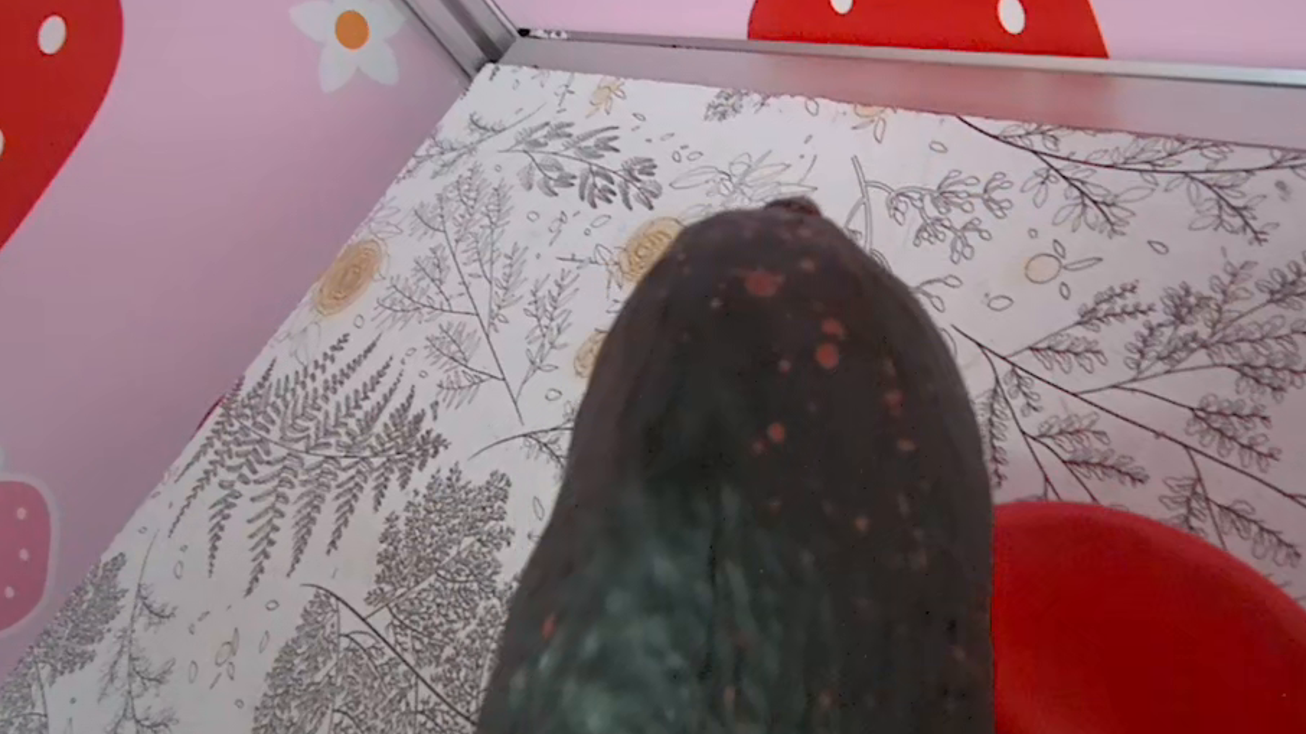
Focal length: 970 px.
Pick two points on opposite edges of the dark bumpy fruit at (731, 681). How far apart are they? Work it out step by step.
Real size ≈ 4.2 cm
Edge pixels: (495, 667), (992, 698)
Apparent size = √((992 − 495)² + (698 − 667)²) = 498 px
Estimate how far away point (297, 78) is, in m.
0.50
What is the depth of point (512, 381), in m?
0.34
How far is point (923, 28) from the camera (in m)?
0.35
